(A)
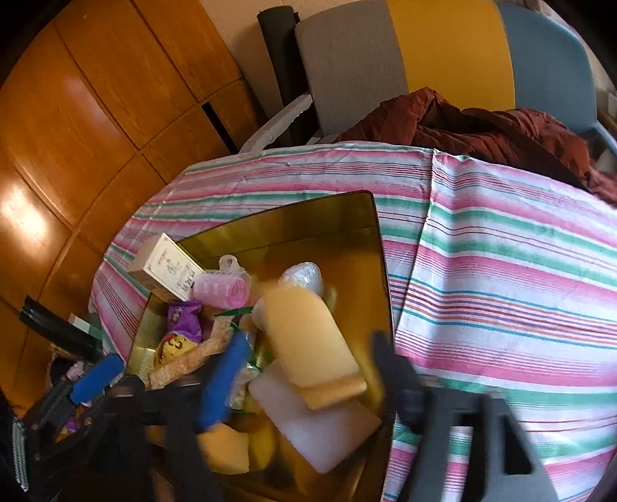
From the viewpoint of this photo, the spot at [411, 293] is 19.1 cm away.
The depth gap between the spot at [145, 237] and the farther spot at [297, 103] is 20.7 cm.
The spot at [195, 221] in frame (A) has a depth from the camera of 41.8 cm.
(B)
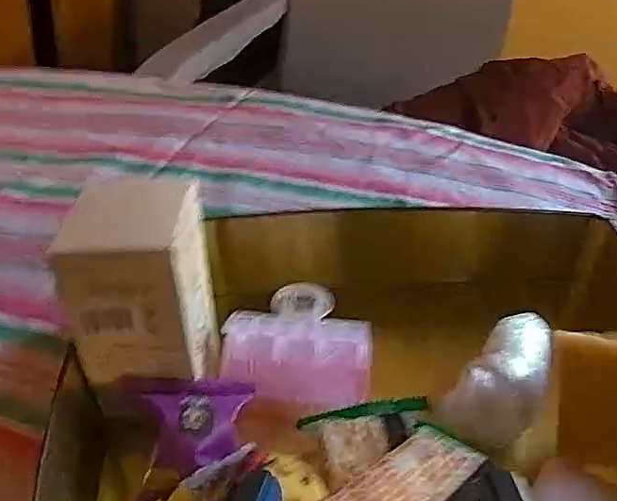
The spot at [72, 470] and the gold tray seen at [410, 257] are 20.3 cm apart.
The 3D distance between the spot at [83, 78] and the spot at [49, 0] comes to 56.6 cm.
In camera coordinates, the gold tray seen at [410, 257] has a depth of 31.6 cm.
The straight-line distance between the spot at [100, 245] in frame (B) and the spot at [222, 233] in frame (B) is 10.4 cm.
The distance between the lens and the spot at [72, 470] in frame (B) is 20.1 cm.
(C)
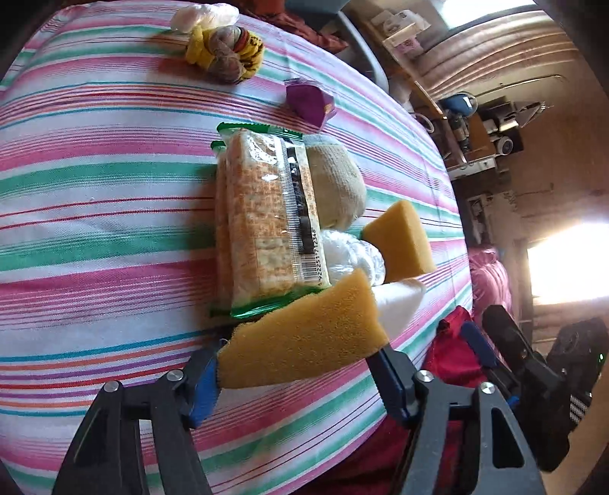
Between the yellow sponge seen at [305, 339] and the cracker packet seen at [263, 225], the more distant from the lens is the cracker packet.
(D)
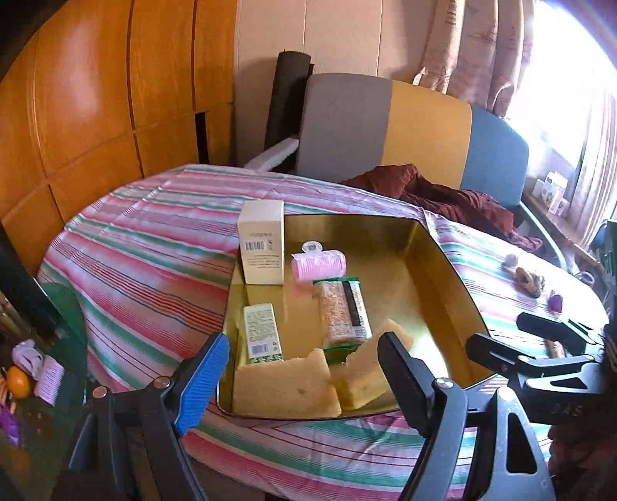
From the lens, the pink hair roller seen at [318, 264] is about 29.8 cm away.
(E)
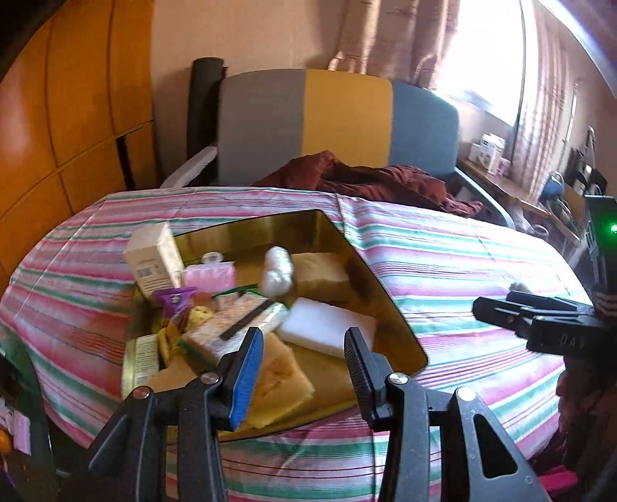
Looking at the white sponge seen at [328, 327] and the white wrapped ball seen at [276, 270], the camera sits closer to the white sponge.
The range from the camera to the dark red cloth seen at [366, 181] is 61.6 cm.
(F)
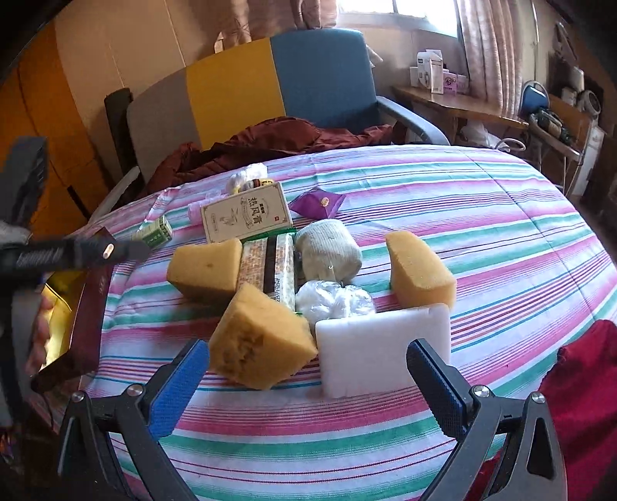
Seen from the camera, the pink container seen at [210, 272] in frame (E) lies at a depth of 28.1 cm.
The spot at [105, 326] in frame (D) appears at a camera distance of 23.4 cm.
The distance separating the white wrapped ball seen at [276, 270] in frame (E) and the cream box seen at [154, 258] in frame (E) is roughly 14.4 cm.
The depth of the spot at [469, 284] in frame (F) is 20.1 cm.
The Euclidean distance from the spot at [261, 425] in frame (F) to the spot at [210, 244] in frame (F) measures 17.2 cm.
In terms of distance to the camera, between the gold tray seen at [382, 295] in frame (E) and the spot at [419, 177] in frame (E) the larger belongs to the spot at [419, 177] in frame (E).
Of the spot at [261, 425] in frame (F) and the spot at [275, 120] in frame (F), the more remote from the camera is the spot at [275, 120] in frame (F).
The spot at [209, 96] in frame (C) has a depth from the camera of 14.0 cm.
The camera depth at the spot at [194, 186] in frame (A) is 54.1 cm.
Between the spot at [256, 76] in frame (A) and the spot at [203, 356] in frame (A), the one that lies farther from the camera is the spot at [256, 76] in frame (A).
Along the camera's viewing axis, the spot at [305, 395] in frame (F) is 16.7 cm out.
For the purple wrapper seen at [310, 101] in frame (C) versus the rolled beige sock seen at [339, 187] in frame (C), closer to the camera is the rolled beige sock.
